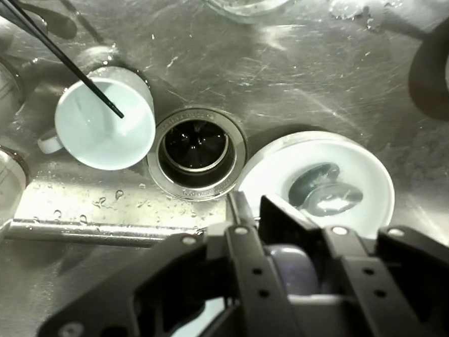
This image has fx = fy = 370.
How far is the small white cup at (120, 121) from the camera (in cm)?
31.2
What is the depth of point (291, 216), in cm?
14.2
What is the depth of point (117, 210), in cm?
45.8
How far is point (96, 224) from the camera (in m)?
0.46
